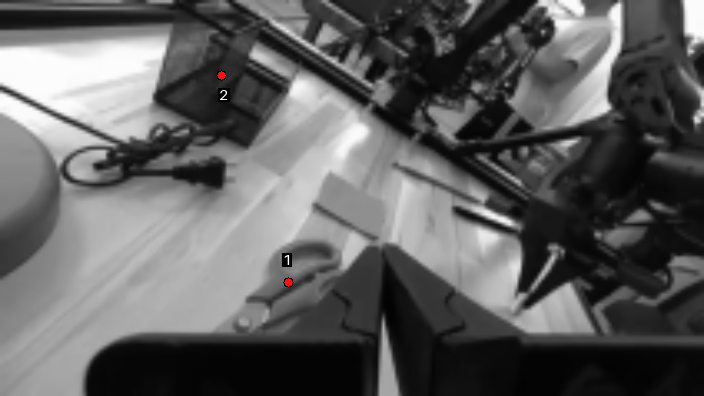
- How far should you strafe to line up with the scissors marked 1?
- 57 mm left.
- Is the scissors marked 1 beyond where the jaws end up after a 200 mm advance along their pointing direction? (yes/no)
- No.
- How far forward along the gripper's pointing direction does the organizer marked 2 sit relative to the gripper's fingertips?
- Approx. 296 mm.
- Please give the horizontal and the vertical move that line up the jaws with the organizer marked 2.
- 151 mm left and 52 mm up.
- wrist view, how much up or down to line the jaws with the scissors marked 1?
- 85 mm down.
